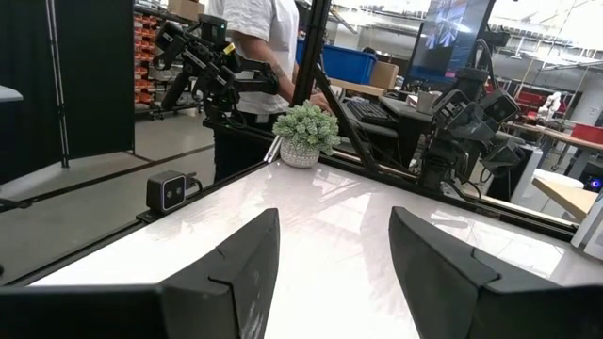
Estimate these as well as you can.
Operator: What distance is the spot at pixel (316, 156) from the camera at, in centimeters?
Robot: 69.3 centimeters.
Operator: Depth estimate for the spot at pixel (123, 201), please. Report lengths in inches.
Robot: 75.5 inches.
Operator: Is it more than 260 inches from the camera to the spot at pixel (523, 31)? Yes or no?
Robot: No.
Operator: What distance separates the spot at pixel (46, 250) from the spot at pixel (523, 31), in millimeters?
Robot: 5167 millimeters.
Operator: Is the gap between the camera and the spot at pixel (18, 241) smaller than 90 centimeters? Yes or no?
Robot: No.
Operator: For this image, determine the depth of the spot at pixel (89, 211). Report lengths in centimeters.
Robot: 174.7 centimeters.
